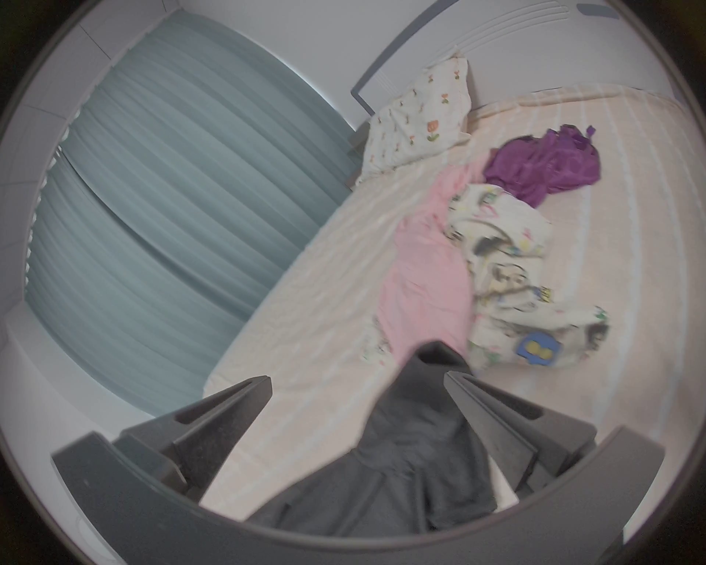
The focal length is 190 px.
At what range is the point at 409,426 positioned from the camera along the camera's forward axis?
0.149m

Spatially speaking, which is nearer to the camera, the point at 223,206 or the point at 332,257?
the point at 332,257

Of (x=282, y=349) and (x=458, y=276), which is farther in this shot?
(x=282, y=349)

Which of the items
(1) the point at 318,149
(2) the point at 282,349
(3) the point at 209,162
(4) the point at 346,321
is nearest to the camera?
(4) the point at 346,321

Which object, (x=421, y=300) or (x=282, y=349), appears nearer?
(x=421, y=300)

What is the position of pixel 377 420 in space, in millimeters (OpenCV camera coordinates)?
(26, 139, 166)

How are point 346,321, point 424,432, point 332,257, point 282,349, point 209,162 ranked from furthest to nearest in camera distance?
point 209,162 → point 332,257 → point 282,349 → point 346,321 → point 424,432

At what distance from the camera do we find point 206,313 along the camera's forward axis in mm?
1202

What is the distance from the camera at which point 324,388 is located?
302 millimetres

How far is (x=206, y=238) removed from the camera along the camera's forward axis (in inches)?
41.97

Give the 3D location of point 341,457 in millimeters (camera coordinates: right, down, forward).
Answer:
(-14, 223, 192)

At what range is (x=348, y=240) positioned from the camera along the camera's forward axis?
24.81 inches

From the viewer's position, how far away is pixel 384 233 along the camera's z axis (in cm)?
48.0

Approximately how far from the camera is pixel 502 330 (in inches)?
5.74

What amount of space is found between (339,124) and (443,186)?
1414 millimetres

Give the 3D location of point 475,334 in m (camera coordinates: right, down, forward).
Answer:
(0.121, 0.051, 0.164)

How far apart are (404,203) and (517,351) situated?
1.520ft

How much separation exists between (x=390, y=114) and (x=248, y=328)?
129.1cm

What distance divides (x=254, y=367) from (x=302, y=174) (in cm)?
122.2

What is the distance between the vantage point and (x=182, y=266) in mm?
1044

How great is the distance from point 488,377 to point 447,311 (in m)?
0.084

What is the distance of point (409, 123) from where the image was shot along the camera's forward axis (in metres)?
0.592

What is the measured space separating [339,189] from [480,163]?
1.280 metres
